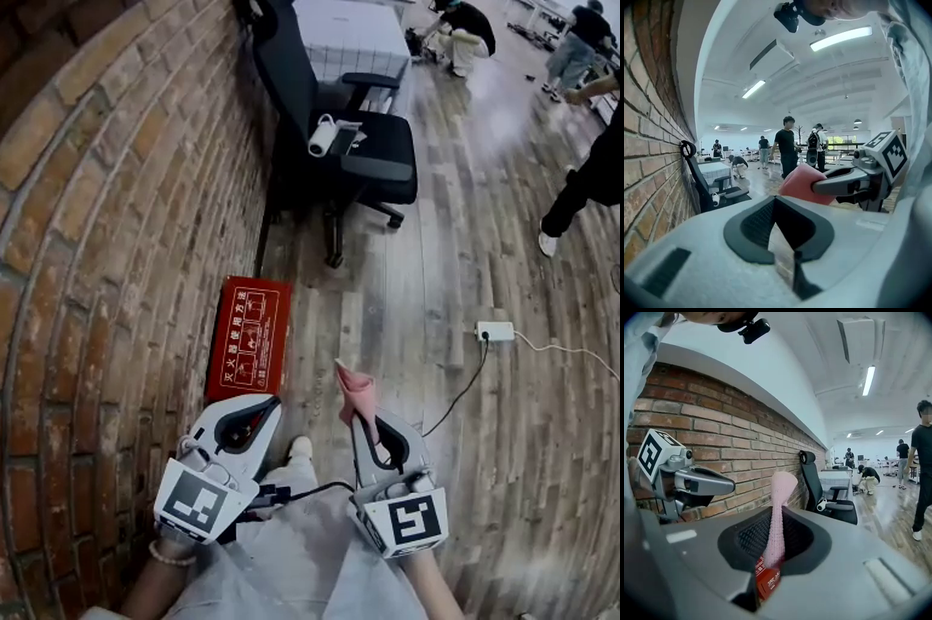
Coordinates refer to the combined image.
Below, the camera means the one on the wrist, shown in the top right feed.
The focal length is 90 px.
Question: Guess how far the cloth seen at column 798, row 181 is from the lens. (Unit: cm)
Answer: around 17.0 centimetres

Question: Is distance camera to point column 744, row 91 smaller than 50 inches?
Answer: no

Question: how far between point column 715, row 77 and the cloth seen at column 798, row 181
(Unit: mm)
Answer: around 3223 millimetres

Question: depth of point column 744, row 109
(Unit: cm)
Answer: around 362.1 centimetres

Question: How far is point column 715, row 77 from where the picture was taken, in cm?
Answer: around 175.0 centimetres

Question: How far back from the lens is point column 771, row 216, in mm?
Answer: around 92 millimetres

